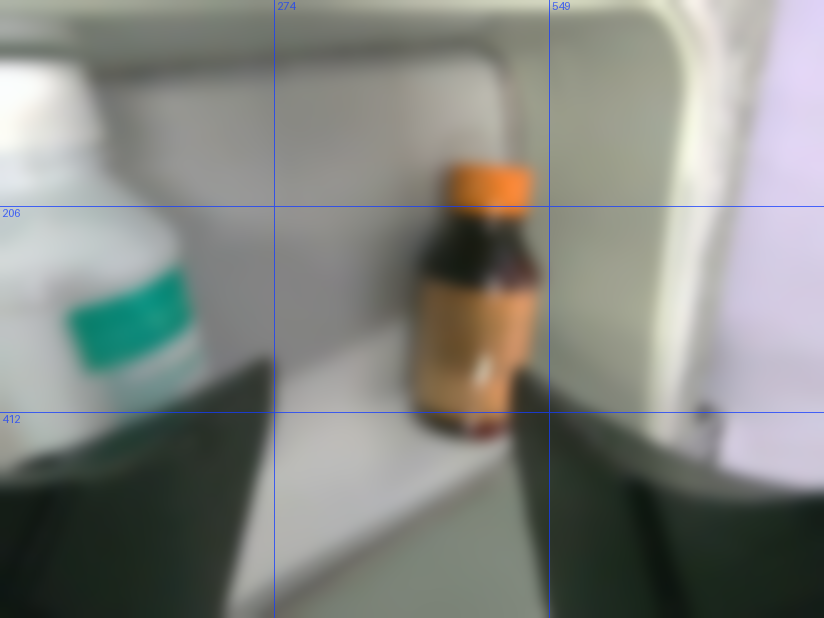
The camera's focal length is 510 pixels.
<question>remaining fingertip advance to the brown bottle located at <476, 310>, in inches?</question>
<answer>1.4 inches</answer>
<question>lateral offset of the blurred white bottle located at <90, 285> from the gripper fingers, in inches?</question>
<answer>left 2.3 inches</answer>
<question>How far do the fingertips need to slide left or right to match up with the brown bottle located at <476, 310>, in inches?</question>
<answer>right 1.1 inches</answer>
